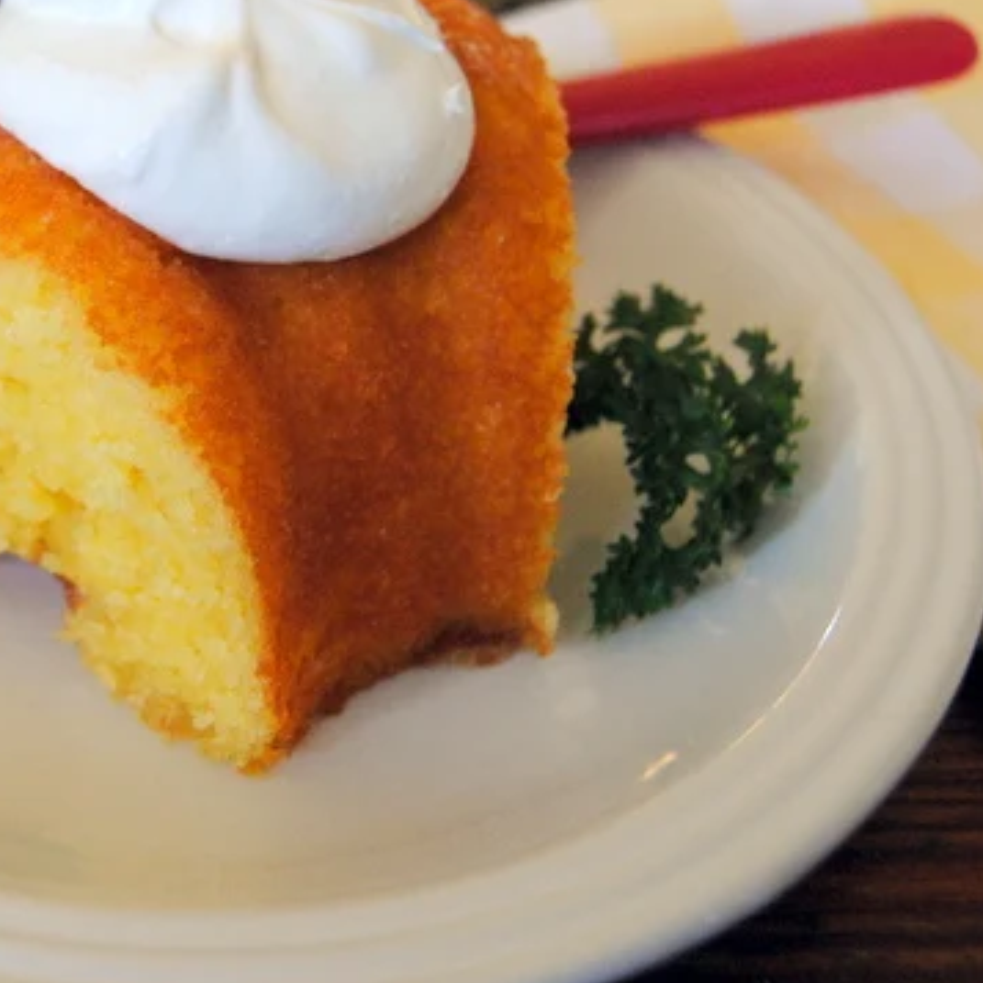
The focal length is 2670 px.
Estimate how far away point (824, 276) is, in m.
0.333
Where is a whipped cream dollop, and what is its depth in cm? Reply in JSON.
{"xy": [221, 48], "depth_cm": 29.1}
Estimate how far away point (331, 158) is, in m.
0.289
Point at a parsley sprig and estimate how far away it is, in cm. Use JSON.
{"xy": [681, 441], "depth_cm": 31.4}
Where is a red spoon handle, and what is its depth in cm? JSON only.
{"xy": [766, 75], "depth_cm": 37.0}
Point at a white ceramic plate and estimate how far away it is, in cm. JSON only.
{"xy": [23, 766], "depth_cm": 29.4}
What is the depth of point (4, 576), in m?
0.321
